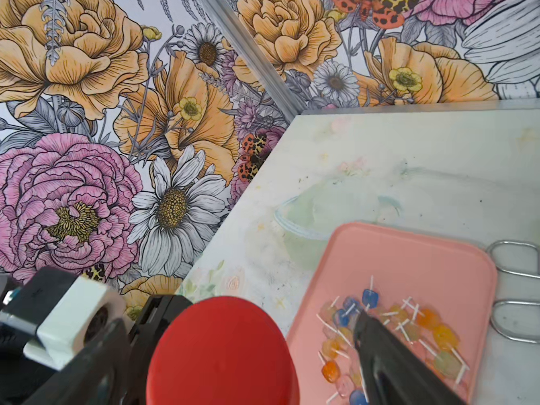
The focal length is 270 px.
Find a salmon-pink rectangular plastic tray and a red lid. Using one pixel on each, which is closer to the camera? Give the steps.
Salmon-pink rectangular plastic tray: at (442, 271), depth ≈ 34.8 cm
Red lid: at (220, 358), depth ≈ 8.7 cm
Comparison: 8.7 < 34.8
Closer to the camera: red lid
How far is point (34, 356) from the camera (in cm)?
13.3
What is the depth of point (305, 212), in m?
0.572
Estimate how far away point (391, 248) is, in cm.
40.7
